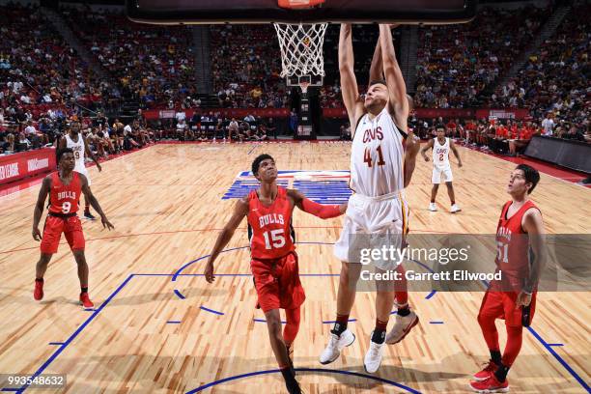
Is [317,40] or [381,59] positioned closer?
[381,59]

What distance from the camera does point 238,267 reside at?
672 cm

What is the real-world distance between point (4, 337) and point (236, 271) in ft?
8.69

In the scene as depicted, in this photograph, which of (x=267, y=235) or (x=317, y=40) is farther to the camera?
(x=317, y=40)

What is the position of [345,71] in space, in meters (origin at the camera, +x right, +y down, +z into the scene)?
(0.38, -0.96, 3.99)

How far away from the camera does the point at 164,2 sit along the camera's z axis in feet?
12.4

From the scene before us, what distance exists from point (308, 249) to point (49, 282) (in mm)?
3378

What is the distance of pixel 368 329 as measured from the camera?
4.85 meters

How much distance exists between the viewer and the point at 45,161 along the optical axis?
14.6 metres

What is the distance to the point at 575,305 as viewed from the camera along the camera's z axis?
17.9 ft

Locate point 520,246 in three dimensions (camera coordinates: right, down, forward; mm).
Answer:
(1602, 355, 3701)

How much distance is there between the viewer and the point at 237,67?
92.9ft

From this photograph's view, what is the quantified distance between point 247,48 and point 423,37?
10.0 meters

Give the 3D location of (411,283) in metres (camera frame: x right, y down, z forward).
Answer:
(1.37, 1.02, 6.12)

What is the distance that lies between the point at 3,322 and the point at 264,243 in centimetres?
301

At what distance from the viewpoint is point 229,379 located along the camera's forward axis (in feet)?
13.0

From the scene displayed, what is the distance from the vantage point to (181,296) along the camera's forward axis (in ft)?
18.7

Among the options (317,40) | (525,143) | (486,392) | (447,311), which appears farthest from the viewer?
(525,143)

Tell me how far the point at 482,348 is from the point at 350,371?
125 centimetres

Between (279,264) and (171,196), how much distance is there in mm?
8097

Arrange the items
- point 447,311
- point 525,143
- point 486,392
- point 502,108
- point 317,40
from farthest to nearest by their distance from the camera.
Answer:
1. point 502,108
2. point 525,143
3. point 317,40
4. point 447,311
5. point 486,392

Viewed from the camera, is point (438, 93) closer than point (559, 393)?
No

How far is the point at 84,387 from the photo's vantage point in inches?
152
